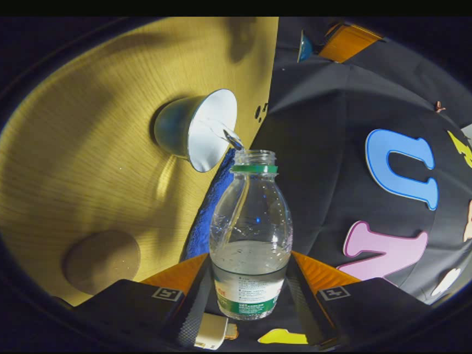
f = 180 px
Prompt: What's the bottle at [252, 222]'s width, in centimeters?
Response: 5.7 centimeters.

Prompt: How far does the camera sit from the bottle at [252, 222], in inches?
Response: 4.4 inches.

